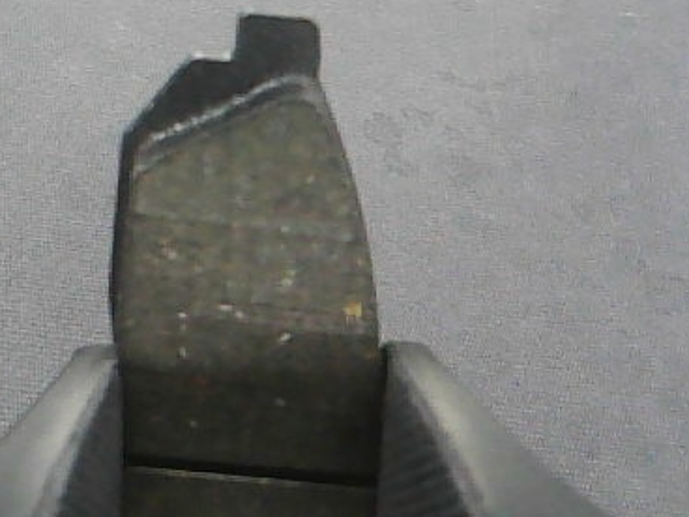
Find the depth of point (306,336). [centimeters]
11.8 cm
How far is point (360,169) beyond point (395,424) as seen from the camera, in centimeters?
32.4 cm
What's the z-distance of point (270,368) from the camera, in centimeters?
11.8 cm
